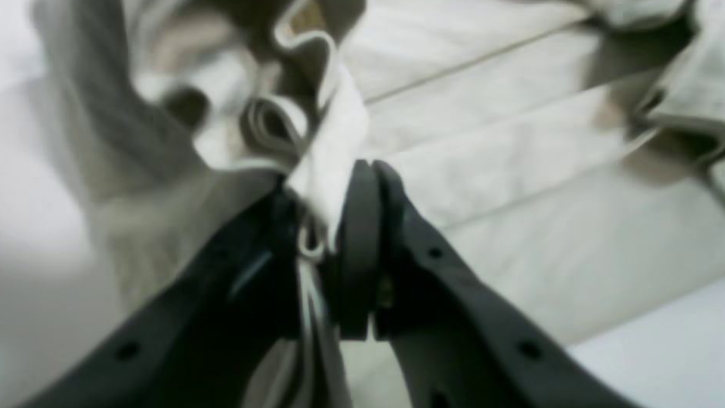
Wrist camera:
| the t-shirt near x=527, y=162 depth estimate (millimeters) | 175 |
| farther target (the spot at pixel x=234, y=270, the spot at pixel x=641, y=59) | spot at pixel x=641, y=59 |
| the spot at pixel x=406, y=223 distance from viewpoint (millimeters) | 96 |
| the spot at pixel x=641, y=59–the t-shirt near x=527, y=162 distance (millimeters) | 75 |
